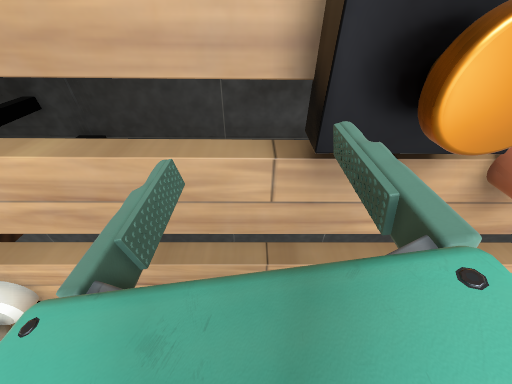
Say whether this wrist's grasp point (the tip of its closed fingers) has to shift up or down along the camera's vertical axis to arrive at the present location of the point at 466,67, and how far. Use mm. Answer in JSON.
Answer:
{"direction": "up", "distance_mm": 38}

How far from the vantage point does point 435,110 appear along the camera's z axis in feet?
0.396

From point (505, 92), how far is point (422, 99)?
35mm

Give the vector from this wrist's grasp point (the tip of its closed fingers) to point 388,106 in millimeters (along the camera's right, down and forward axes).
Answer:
(104, -42, 22)

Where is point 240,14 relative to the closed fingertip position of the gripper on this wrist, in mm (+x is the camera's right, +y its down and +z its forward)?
(-10, -113, 22)

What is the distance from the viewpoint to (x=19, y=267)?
14.77 inches

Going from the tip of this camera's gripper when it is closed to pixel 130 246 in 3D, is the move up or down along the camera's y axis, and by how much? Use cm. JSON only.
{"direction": "down", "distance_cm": 4.7}

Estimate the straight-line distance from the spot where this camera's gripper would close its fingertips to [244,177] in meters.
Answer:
0.117

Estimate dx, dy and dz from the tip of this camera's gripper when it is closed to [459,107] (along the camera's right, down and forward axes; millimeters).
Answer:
(113, -23, -27)

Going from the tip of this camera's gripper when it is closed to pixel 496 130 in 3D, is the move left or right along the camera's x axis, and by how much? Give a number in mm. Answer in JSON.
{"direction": "right", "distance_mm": 142}

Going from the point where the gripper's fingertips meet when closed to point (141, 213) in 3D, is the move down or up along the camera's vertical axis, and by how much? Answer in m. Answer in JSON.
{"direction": "down", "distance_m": 0.034}

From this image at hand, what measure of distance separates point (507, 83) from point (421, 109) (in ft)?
0.116

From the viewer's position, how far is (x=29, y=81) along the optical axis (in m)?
0.845

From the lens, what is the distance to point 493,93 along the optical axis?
0.372 ft

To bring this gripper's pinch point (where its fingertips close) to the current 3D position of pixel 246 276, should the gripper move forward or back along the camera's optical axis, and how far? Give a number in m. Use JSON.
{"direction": "back", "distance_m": 0.095}

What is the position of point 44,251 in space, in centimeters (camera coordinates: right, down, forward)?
(-38.3, 10.8, 39.3)

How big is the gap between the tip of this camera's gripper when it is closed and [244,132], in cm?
87.3

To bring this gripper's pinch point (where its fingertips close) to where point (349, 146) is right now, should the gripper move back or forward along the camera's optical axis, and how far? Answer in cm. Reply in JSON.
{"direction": "back", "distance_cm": 3.6}

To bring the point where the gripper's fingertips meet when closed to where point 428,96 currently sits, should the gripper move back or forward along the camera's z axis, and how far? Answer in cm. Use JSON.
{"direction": "back", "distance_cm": 2.1}

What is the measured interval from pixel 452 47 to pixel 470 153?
6.5cm
